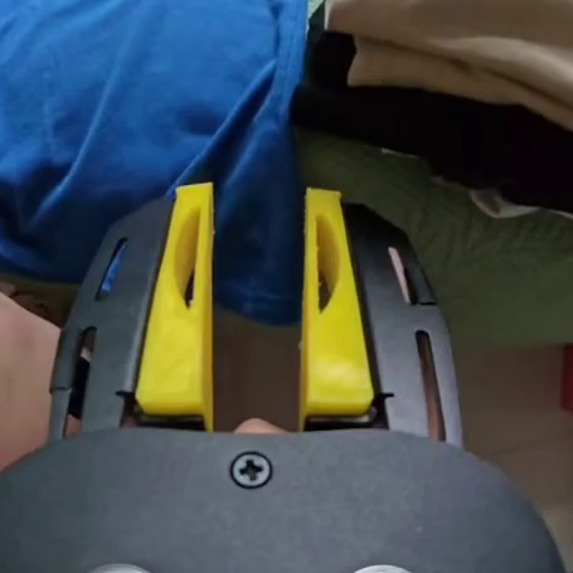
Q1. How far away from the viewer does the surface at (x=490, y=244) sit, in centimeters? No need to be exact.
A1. I'd estimate 20cm.

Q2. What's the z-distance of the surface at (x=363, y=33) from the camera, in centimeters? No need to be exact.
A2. Roughly 12cm.

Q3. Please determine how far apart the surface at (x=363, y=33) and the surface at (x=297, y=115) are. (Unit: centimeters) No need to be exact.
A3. It's about 5cm.

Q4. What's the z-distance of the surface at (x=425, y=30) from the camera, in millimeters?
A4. Roughly 108mm.

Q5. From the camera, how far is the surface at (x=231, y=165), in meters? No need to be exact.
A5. That's 0.17m.

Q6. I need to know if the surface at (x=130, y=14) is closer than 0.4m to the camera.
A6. Yep.

